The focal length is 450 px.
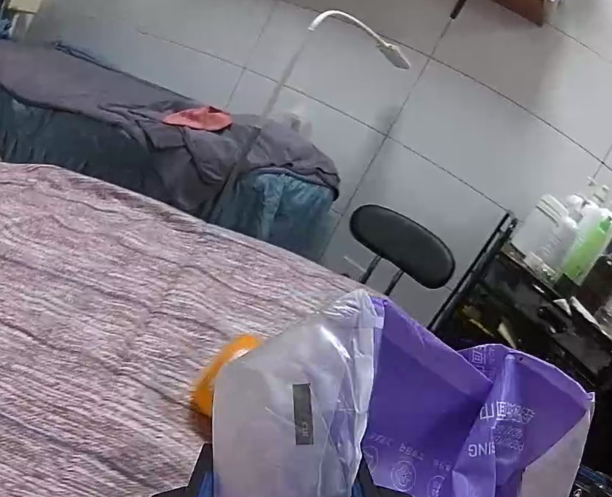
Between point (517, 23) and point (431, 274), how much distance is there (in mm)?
847

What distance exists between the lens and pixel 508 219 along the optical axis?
3.986ft

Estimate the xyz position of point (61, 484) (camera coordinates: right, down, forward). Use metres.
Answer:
(-0.125, 0.114, 0.180)

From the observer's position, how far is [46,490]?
173 mm

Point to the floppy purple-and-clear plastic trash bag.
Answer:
[429, 437]

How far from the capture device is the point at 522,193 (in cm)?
121.6

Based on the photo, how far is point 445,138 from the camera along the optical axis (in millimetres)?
1303

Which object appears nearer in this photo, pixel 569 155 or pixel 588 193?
pixel 588 193

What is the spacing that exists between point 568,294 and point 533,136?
59.6 cm

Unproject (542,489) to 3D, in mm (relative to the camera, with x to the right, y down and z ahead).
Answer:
(83, 77, 122)

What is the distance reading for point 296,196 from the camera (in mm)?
1075

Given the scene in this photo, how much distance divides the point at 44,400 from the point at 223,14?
1.72m

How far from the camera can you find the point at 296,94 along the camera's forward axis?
1501 mm

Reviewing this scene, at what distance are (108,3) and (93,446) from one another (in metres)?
2.32

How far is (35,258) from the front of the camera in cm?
35.9

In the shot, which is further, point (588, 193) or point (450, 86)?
point (450, 86)

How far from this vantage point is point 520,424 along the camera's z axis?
12.8cm

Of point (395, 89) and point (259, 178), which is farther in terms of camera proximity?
point (395, 89)
